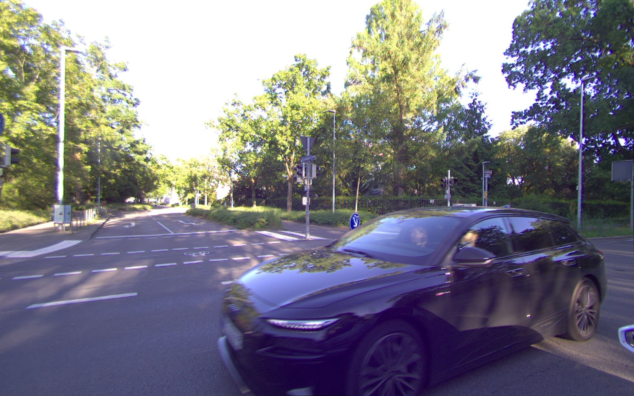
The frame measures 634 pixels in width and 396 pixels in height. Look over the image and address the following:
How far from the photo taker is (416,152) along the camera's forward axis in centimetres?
2827

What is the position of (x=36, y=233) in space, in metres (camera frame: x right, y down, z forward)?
(-11.99, 1.33, 13.79)

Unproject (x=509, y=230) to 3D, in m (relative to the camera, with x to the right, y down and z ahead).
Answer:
(2.06, 0.32, 3.53)

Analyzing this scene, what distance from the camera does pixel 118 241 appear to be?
506 inches

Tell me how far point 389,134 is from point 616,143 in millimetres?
18034

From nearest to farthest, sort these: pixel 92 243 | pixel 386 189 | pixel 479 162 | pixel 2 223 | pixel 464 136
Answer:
1. pixel 92 243
2. pixel 2 223
3. pixel 464 136
4. pixel 479 162
5. pixel 386 189

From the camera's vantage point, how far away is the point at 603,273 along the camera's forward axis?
4.11 meters

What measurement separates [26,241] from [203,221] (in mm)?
10968

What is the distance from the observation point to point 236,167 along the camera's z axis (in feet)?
166

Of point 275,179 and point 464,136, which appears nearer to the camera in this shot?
point 464,136

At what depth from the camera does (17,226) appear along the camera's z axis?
1648 centimetres

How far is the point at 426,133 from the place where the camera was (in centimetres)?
2544

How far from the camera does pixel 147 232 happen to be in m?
15.7

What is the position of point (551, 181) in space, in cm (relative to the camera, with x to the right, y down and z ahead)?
(3397, -272, 4766)

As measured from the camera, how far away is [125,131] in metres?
41.8

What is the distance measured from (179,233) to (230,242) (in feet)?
15.1

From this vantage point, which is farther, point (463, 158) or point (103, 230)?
point (463, 158)

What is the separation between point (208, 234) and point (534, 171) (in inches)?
1689

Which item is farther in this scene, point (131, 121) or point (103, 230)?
point (131, 121)

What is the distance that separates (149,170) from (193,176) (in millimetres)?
10711

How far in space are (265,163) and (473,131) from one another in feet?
75.8

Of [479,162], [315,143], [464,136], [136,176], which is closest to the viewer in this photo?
[464,136]

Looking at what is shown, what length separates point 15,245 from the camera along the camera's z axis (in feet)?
35.8
